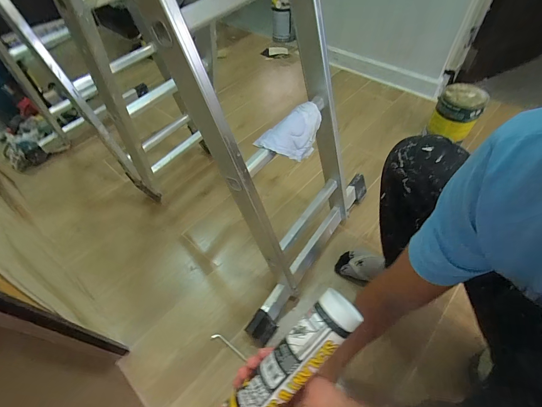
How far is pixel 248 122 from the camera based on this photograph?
1.53 metres

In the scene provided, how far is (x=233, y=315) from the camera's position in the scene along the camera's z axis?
0.82m

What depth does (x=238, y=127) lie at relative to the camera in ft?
5.00

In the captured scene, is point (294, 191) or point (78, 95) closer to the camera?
point (78, 95)

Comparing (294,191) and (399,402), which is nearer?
(399,402)

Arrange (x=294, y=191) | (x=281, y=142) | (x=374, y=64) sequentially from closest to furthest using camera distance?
(x=281, y=142) → (x=294, y=191) → (x=374, y=64)

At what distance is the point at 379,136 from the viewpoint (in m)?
1.34

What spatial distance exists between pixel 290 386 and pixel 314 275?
1.996 ft

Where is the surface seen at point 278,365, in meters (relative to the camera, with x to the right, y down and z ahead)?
(0.008, 0.176, 0.302)

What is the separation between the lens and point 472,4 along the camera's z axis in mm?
1193

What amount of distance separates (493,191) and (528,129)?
0.05 metres

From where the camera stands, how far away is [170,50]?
1.287 ft

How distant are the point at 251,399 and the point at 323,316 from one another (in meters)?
0.12

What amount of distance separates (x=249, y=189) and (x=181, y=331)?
0.52 m

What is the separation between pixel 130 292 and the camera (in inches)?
34.66

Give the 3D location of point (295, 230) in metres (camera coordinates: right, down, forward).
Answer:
(0.068, 0.074, 0.763)

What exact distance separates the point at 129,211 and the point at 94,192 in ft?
0.68

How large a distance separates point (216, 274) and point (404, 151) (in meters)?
0.66

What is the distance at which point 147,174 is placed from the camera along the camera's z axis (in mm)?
917

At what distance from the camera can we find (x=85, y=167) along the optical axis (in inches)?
49.51

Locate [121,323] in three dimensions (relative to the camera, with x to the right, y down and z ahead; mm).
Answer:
(-440, 353, 815)

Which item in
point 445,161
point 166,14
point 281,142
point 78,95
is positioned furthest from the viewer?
point 78,95

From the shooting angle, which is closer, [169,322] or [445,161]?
[445,161]
